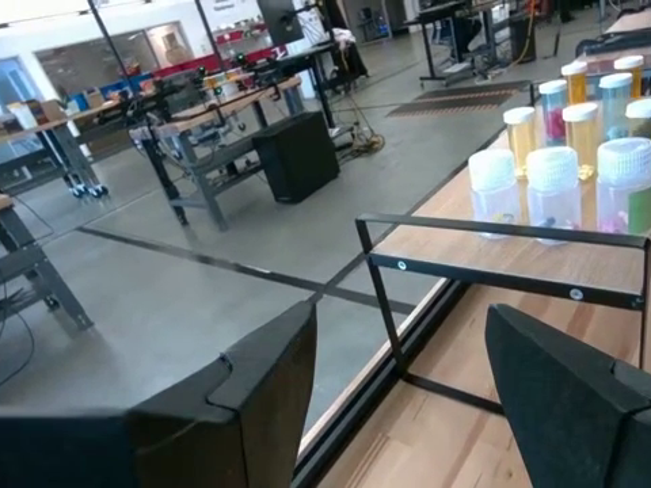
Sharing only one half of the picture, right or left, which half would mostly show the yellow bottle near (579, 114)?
right

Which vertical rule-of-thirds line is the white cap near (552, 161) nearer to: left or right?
right

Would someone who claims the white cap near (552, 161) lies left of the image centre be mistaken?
yes

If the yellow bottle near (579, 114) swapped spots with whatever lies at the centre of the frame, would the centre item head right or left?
right

